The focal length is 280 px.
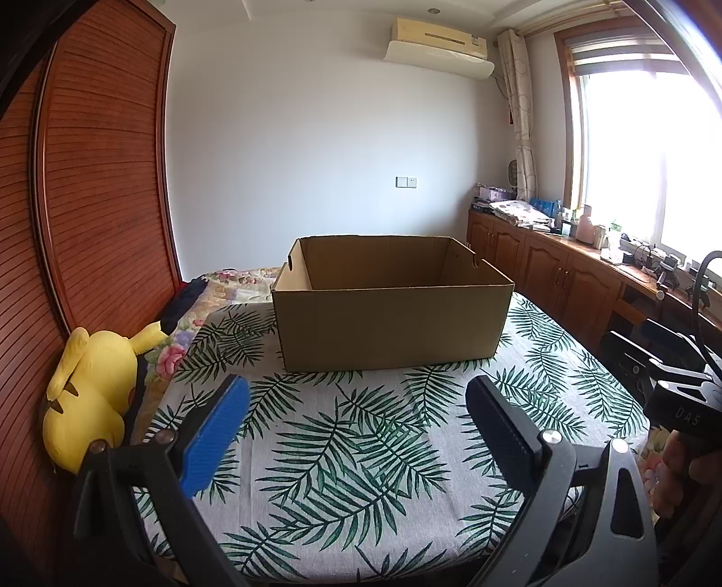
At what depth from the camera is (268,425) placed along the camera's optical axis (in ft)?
0.898

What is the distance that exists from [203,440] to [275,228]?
6.985ft

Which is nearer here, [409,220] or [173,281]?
[173,281]

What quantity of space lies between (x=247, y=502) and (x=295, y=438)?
90 millimetres

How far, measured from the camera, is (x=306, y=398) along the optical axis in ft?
1.037

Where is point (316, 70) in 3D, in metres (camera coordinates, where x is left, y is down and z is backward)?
(0.316, -1.681, -1.511)

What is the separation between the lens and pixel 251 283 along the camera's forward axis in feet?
3.985

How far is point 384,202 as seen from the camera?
2063mm

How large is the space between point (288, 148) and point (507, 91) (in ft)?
5.944

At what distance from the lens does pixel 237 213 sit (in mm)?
1915

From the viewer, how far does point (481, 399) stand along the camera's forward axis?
95 mm

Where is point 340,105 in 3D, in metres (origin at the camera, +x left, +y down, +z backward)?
(0.137, -1.417, -1.675)

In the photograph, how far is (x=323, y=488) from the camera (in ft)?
0.689

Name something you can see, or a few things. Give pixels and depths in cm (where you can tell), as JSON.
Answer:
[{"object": "yellow plush toy", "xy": [90, 397]}, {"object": "leaf-print cloth", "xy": [352, 451], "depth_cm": 24.9}, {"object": "open brown cardboard box", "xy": [388, 325], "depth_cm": 32.8}, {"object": "wooden wardrobe", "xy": [104, 203]}]

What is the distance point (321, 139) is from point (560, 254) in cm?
175.3

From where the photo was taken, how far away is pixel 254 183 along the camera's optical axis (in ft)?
6.028

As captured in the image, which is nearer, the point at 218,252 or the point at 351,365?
the point at 351,365

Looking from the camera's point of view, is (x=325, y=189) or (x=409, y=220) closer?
(x=325, y=189)
